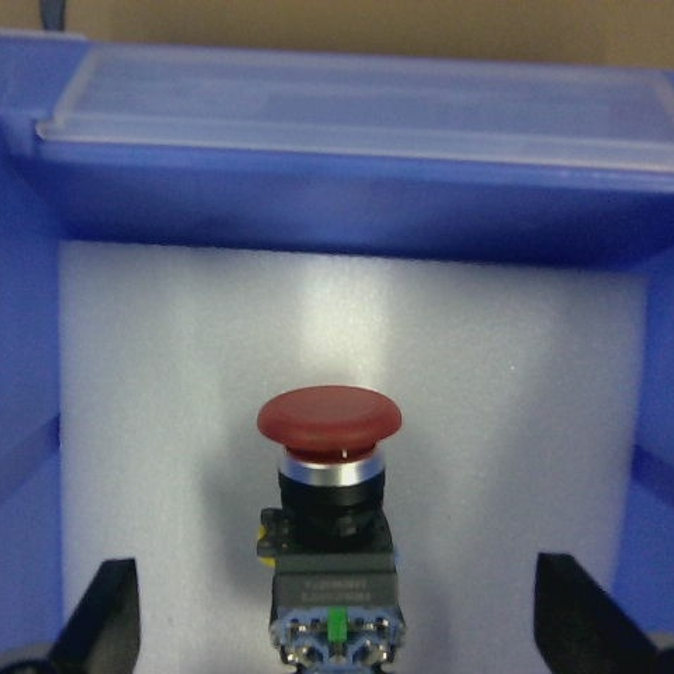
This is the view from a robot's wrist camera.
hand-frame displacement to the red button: Left: 0 cm, up: 3 cm, forward: 1 cm.
